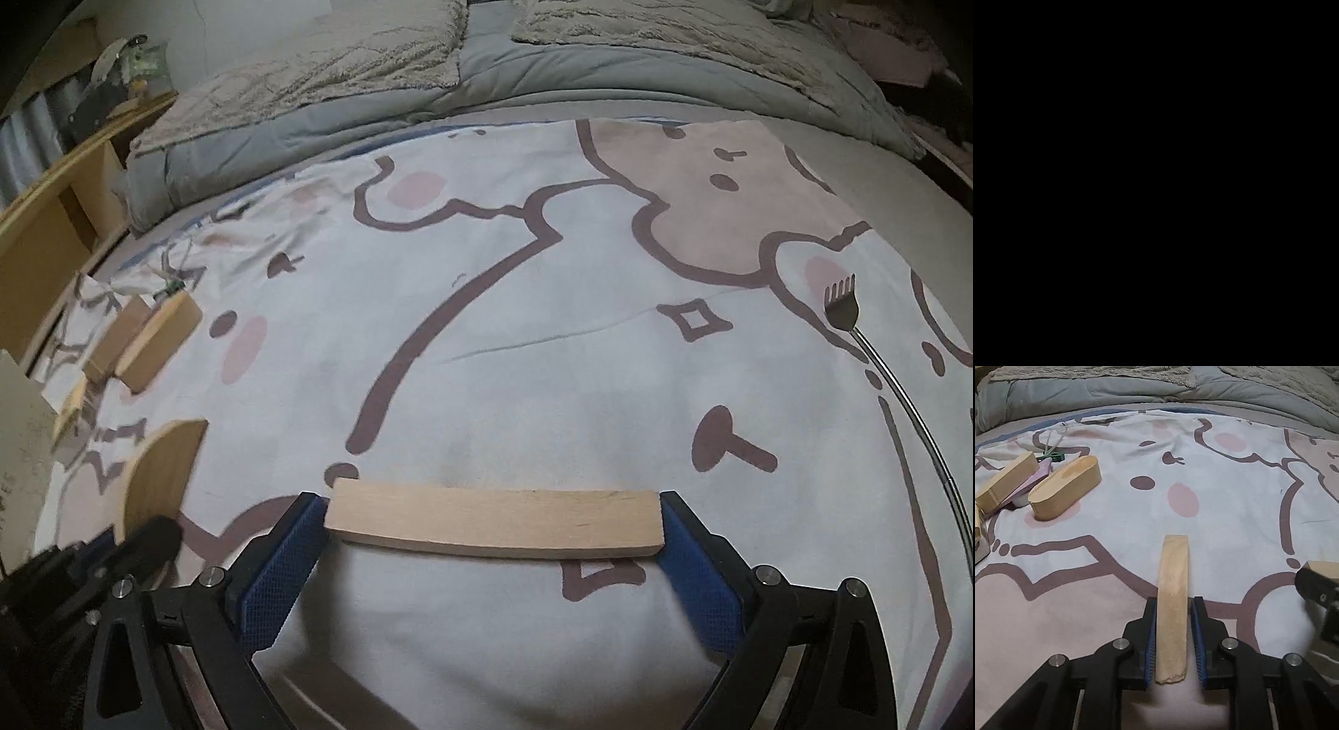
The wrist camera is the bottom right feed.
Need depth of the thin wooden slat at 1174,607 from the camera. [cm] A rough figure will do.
11 centimetres
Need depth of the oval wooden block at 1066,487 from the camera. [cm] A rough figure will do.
18 centimetres
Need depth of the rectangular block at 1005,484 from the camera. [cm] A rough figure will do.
18 centimetres
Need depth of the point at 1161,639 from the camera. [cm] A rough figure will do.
10 centimetres
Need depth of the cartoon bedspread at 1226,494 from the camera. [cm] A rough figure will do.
20 centimetres
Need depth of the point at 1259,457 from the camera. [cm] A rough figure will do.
25 centimetres
